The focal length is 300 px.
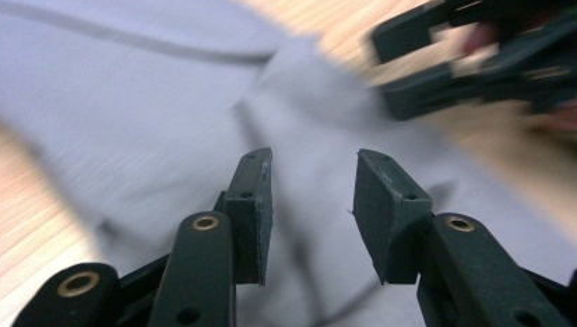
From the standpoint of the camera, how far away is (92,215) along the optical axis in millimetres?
139

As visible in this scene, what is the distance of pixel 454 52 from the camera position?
0.250 m

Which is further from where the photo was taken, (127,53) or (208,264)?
(127,53)

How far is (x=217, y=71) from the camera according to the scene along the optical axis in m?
0.198

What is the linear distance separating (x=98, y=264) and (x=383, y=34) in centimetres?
17.8

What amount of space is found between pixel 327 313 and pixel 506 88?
0.125 metres

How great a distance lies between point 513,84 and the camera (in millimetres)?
125

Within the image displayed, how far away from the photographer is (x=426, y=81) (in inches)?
5.48

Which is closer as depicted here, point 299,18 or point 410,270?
point 410,270

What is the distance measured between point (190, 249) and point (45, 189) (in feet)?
0.414

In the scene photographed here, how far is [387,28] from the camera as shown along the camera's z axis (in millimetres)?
175

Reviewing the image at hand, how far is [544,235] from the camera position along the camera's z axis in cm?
17.0

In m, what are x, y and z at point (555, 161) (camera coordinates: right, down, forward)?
(0.175, -0.001, 0.199)

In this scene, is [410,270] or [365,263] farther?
[365,263]

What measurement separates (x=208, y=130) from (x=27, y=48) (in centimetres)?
12.9

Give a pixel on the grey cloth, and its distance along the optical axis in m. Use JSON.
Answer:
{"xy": [130, 102], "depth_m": 0.175}

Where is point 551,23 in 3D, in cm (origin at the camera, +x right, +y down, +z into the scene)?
(10.7, -5.7, 12.4)

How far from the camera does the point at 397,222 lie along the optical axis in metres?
0.073
